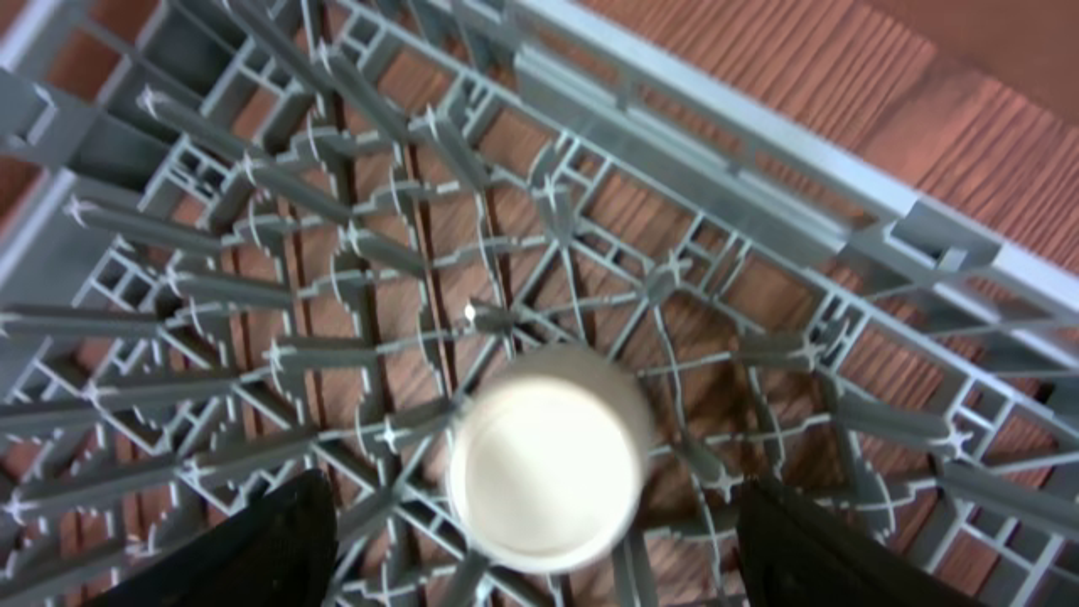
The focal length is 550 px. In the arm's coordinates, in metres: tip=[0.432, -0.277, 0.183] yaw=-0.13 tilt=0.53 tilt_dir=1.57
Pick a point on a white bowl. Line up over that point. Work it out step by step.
White bowl: pixel (552, 432)
Where the gripper would land: (552, 444)
Error right in the picture ≈ 0.000 m
Error up in the picture ≈ 0.003 m
Picture right, in the arm's axes = (cos(yaw), sin(yaw)) = (cos(-0.13), sin(-0.13)) = (0.992, -0.130)
Picture up, in the arm's axes = (-sin(yaw), cos(yaw)) = (0.130, 0.992)
Move = error right · picture right + error up · picture up = 0.000 · (0.992, -0.130) + 0.003 · (0.130, 0.992) = (0.000, 0.003) m
Goal = tip + move = (0.432, -0.277) + (0.000, 0.003) = (0.432, -0.274) m
Length of the move = √(0.000² + 0.003²) = 0.003 m
Lined up already (within 0.02 m)? 0.003 < 0.02, so yes
